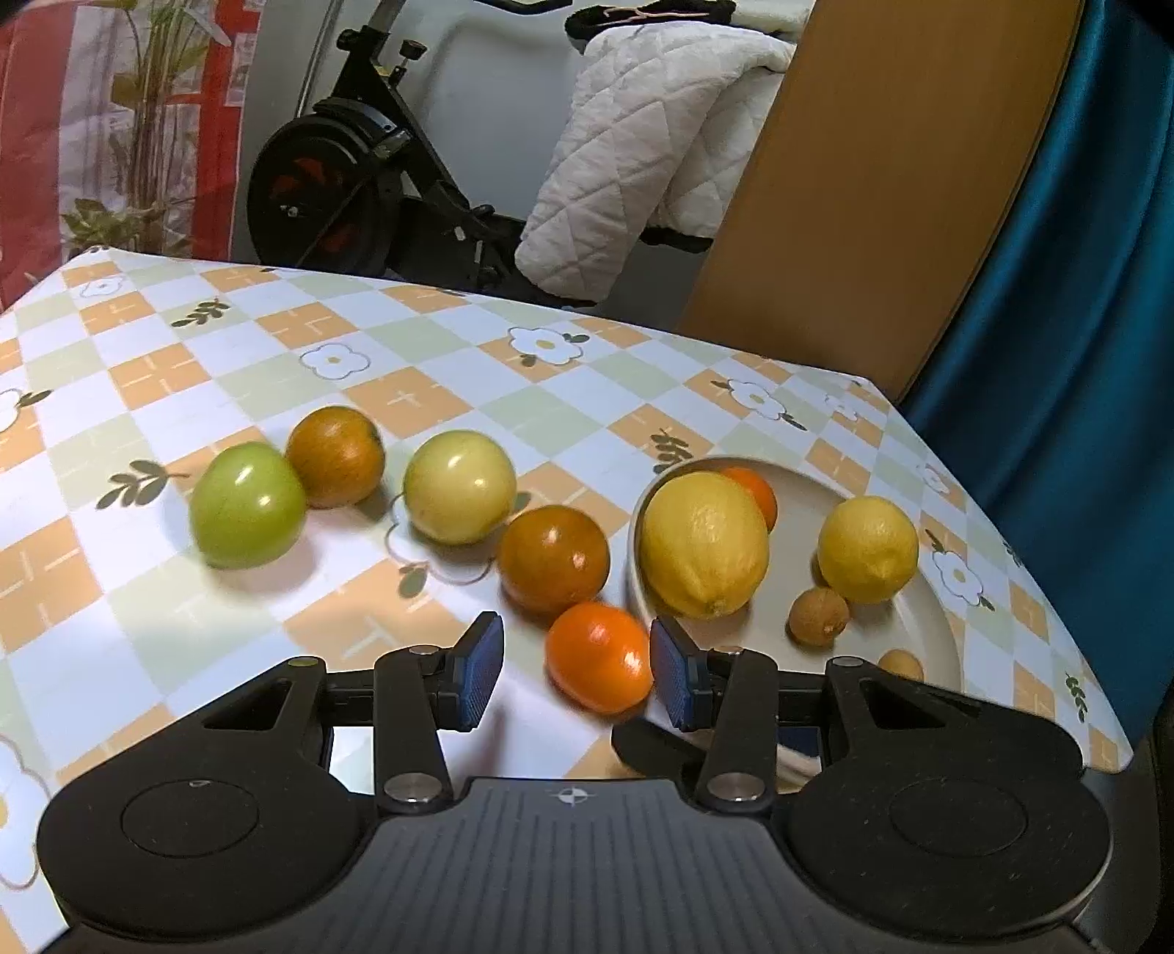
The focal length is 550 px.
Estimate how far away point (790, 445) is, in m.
0.397
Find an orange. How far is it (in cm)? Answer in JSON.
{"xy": [596, 650], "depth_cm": 17.9}
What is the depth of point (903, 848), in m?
0.043
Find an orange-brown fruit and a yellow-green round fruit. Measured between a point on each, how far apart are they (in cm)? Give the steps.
Orange-brown fruit: pixel (336, 448), depth: about 20.3 cm
Yellow-green round fruit: pixel (458, 481), depth: about 21.0 cm
Offset across the image: about 5.1 cm
Depth offset = 21.0 - 20.3 = 0.7 cm
Total distance = sqrt(offset across the image^2 + depth offset^2) = sqrt(5.1^2 + 0.7^2) = 5.1 cm
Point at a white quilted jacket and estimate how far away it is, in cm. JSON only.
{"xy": [670, 104], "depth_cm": 60.4}
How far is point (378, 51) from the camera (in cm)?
80.1
